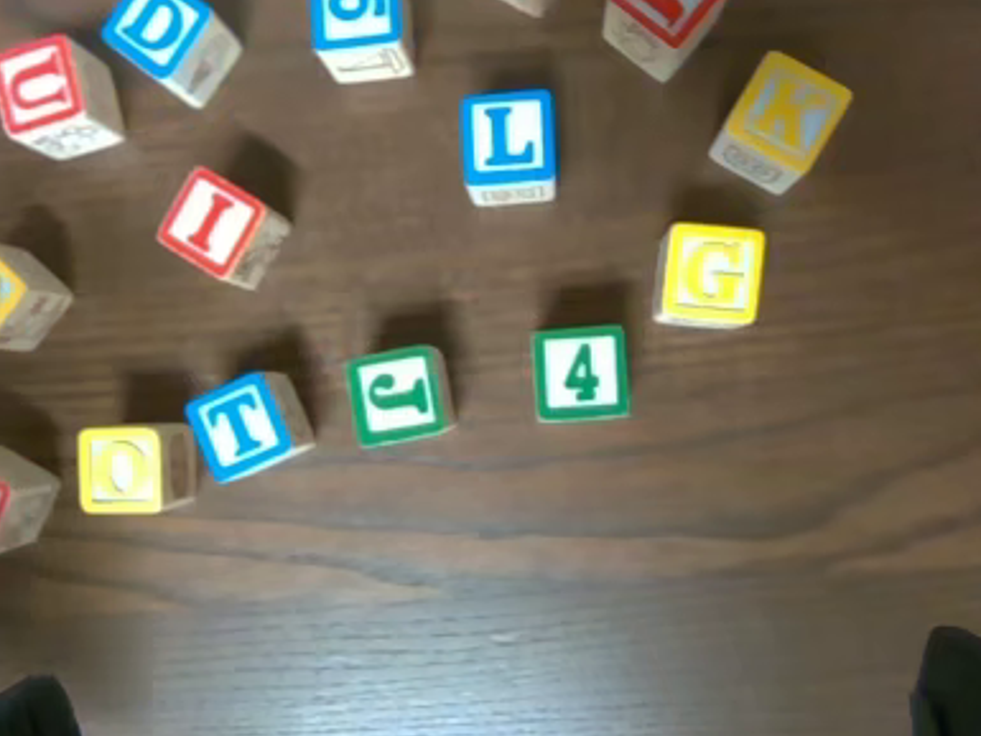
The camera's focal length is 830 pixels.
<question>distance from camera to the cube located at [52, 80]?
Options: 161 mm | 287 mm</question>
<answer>287 mm</answer>
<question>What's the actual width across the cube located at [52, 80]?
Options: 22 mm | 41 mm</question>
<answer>41 mm</answer>
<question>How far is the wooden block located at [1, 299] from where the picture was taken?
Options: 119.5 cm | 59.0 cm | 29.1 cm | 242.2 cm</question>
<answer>29.1 cm</answer>
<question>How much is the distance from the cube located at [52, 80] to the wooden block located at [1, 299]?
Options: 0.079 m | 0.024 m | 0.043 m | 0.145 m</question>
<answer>0.079 m</answer>
